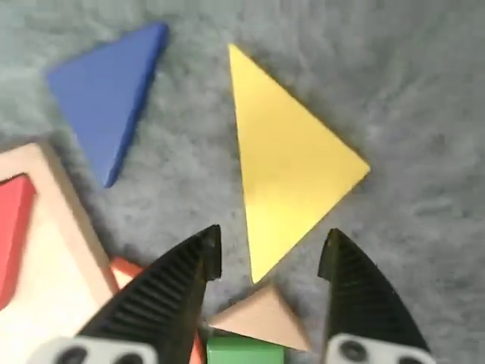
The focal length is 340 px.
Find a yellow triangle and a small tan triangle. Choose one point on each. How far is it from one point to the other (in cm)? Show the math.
Yellow triangle: pixel (288, 167), depth ≈ 13.4 cm
Small tan triangle: pixel (261, 314), depth ≈ 15.3 cm
Difference in the image plane ≈ 6.5 cm
Depth difference = 15.3 − 13.4 = 1.9 cm
Straight-line distance = √(difference in the image plane² + depth difference²) = √(6.5² + 1.9²) = 6.8 cm
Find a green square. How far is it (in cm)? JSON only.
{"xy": [242, 353], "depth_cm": 15.9}
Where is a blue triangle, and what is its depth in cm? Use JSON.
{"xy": [107, 86], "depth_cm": 12.9}
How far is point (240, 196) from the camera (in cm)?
14.4
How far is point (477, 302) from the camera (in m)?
0.151
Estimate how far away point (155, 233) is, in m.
0.153
